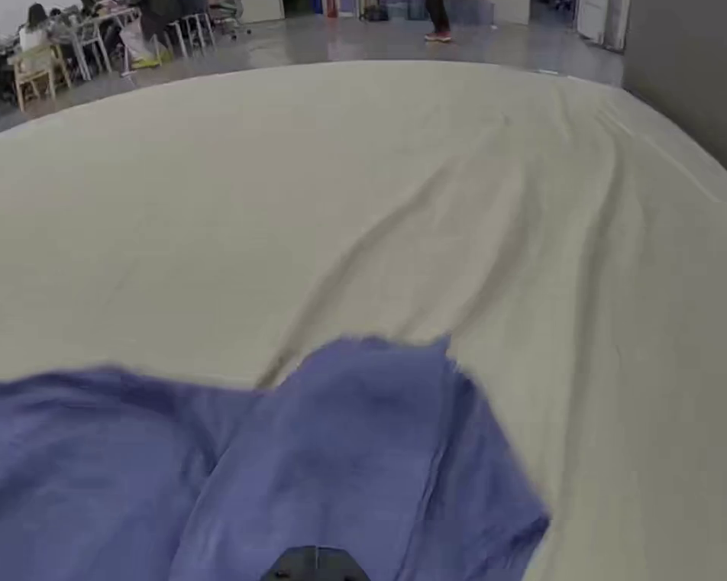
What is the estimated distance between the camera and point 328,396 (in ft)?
0.885

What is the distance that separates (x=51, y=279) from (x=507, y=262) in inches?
18.63

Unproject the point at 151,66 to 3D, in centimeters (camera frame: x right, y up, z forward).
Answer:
(-217.2, 253.6, 401.7)

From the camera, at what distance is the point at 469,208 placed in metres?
0.461

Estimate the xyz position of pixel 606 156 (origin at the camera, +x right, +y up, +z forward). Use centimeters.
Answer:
(37.5, 22.0, 60.0)

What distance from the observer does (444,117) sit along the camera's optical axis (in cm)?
68.4

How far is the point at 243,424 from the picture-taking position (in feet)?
0.856

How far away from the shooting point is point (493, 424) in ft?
0.867

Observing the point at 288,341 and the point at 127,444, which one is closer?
the point at 127,444

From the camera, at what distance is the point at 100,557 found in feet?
0.618

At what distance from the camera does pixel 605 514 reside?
0.217 metres

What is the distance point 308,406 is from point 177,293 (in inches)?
7.19

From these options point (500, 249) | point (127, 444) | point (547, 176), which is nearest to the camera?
point (127, 444)

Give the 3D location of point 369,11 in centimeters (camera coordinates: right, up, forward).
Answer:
(18.4, 388.3, 532.2)

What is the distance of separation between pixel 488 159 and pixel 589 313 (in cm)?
28.9

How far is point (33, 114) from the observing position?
353.0cm

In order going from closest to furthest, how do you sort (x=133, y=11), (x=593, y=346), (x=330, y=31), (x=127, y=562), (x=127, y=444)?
(x=127, y=562), (x=127, y=444), (x=593, y=346), (x=133, y=11), (x=330, y=31)

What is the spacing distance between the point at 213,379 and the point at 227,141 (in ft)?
1.532

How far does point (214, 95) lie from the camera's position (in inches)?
34.58

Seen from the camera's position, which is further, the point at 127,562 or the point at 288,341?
the point at 288,341

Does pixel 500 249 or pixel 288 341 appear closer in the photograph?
pixel 288 341

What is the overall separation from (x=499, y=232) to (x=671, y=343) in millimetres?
195

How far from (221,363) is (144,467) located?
97 millimetres
